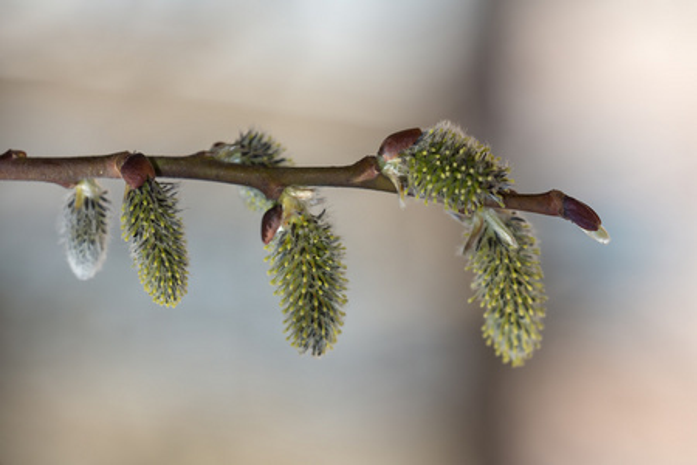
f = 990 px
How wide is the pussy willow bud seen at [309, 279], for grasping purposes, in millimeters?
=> roughly 14 mm
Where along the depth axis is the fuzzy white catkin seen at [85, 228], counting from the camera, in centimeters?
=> roughly 21.9 cm
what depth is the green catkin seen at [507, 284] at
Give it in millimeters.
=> roughly 195 mm
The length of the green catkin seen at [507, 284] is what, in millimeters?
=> roughly 31 mm
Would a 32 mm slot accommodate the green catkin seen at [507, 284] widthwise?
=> yep
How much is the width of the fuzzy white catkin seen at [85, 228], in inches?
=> roughly 0.4 in
